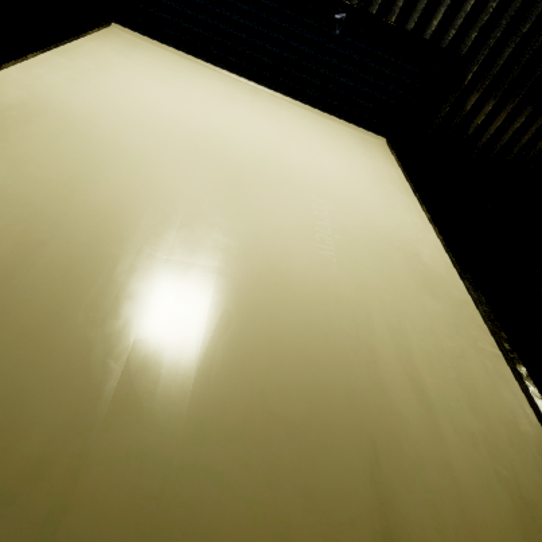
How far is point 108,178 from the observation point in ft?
5.86

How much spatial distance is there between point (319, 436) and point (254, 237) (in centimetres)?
96

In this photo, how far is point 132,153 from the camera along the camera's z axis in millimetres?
2041

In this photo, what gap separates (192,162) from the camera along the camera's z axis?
2233 mm

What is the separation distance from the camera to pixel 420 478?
1192 mm

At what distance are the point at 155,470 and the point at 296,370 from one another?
559 millimetres

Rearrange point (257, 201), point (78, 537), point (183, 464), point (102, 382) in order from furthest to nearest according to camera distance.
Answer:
point (257, 201) > point (102, 382) > point (183, 464) > point (78, 537)

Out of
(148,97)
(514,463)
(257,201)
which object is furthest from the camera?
(148,97)

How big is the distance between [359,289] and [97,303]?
1104 mm

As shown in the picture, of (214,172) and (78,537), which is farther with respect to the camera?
(214,172)

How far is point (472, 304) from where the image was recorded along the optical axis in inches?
86.7

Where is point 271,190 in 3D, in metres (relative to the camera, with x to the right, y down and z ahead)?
(-0.01, -0.42, 2.34)

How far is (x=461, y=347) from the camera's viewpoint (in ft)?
6.03

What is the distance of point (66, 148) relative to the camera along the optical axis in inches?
72.5

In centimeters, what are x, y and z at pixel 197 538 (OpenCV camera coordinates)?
(-15, 55, 83)

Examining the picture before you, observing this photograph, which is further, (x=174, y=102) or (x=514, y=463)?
(x=174, y=102)

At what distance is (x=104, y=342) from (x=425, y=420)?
1.03 metres

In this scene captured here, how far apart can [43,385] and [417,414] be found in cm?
112

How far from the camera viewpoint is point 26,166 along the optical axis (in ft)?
5.32

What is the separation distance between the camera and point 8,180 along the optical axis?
4.95 feet

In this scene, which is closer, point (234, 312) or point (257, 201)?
point (234, 312)

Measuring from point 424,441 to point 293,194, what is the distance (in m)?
1.49

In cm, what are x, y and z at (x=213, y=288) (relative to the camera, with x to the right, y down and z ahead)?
(-20, 6, 149)
